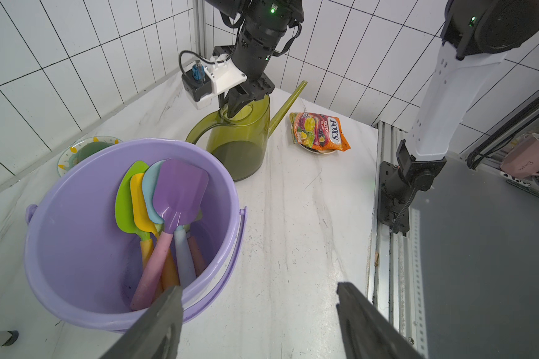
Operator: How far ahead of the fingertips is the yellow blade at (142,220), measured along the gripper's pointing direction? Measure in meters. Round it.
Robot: Estimated 0.17 m.
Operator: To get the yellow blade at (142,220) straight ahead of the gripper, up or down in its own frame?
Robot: To aim directly at the yellow blade at (142,220), the end effector must shift, in its own frame, down.
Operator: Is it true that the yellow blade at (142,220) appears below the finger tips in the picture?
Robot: No.
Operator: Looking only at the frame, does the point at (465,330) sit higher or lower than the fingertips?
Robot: In the frame, the point at (465,330) appears lower than the fingertips.
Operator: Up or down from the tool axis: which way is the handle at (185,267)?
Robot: For pointing at the handle at (185,267), the required vertical shift in the gripper's own frame is down.
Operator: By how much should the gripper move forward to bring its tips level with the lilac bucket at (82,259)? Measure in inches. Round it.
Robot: The lilac bucket at (82,259) is 4 in ahead.
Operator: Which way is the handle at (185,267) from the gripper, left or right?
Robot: Left, I think.
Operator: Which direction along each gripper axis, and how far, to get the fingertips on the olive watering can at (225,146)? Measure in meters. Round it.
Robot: You'd move 0.05 m left, 0.04 m down and 0.31 m forward.
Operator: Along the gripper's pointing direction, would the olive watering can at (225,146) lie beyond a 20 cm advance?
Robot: Yes
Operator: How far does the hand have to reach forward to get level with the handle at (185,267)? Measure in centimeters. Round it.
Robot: The handle at (185,267): 15 cm.
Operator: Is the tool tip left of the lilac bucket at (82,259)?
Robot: No
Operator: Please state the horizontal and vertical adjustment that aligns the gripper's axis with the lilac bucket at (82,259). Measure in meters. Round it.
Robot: The in-plane displacement from the gripper axis to the lilac bucket at (82,259) amounts to 0.20 m left and 0.10 m down.
